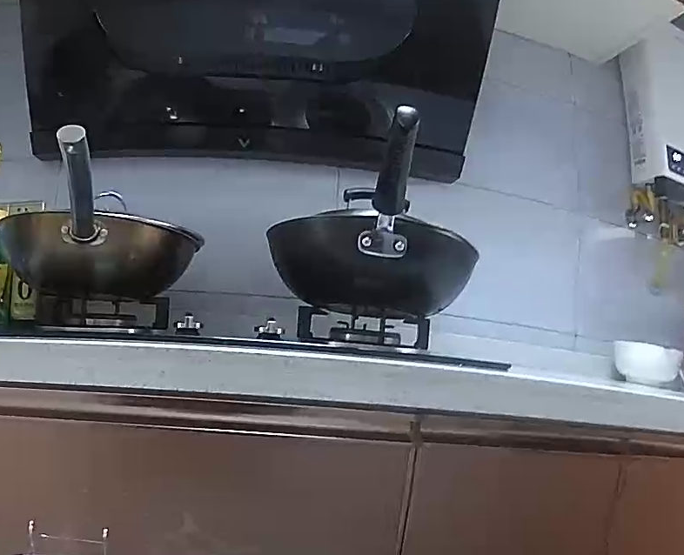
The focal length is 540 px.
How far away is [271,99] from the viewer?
101.2cm

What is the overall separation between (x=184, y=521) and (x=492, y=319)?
856mm

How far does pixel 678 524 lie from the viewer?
1.939ft

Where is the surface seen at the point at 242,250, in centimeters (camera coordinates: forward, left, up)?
(109.0, 20.1, 5.7)

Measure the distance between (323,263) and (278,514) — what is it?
35.1 cm

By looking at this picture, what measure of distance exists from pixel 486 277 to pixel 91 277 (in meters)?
0.81

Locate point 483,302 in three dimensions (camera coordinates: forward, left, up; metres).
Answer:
(1.166, -0.312, -0.044)

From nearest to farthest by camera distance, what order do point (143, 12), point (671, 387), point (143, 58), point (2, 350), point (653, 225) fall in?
1. point (2, 350)
2. point (143, 12)
3. point (143, 58)
4. point (671, 387)
5. point (653, 225)

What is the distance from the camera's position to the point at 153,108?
996 mm

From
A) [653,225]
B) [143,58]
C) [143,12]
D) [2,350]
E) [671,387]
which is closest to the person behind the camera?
[2,350]

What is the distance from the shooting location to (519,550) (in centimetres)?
54.4

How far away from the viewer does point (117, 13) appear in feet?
2.52

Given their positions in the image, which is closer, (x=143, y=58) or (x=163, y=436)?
(x=163, y=436)

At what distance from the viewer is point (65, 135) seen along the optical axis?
448 mm

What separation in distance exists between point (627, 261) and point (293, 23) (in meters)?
0.96

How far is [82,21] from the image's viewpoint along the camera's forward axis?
0.84m

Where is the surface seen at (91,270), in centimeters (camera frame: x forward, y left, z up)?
(69.8, 34.5, 2.3)

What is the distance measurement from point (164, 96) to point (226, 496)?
79.9 cm

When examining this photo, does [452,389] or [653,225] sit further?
[653,225]

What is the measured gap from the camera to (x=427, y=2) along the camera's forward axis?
89.1 centimetres

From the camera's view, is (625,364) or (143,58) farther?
(625,364)

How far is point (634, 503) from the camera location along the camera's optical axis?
578 mm

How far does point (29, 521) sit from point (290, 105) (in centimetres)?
85.6
